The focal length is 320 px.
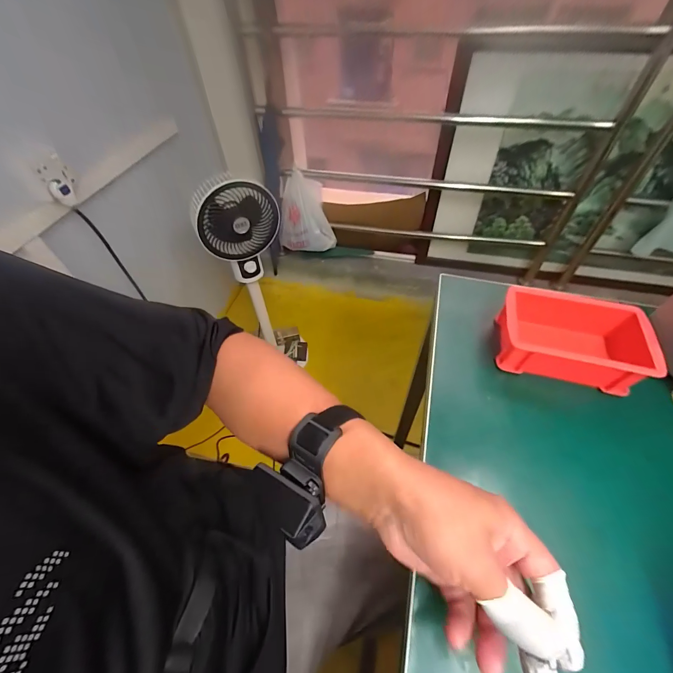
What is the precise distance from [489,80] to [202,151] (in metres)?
1.08

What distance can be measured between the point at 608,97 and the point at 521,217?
0.41 metres

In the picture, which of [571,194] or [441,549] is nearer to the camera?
[441,549]

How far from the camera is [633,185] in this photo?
1004 millimetres

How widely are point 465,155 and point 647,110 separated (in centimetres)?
50.7

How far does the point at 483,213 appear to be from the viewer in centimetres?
125.0

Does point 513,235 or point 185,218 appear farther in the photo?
point 513,235

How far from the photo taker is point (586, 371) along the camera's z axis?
1.134 ft

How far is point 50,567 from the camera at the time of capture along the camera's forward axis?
0.587 ft

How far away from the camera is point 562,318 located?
0.41 m

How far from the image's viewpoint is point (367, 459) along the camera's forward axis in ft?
0.75

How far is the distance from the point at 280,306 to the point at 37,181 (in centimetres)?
115.4

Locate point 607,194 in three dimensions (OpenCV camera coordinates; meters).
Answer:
(0.944, -0.494, 1.110)

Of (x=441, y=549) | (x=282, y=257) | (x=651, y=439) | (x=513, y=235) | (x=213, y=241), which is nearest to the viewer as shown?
(x=441, y=549)

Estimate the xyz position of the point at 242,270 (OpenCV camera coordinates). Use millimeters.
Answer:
(-292, -205, 989)

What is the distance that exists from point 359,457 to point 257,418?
4.01 inches

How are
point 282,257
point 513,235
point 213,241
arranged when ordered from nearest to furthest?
point 213,241, point 513,235, point 282,257

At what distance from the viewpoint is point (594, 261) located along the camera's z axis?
1260 millimetres

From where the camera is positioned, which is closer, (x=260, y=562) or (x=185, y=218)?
(x=260, y=562)

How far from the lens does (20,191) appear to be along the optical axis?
0.72 meters

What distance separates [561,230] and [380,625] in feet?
4.34

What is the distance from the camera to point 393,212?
1.30 metres

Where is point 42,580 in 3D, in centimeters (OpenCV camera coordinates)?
(-16.1, 13.3, 17.4)
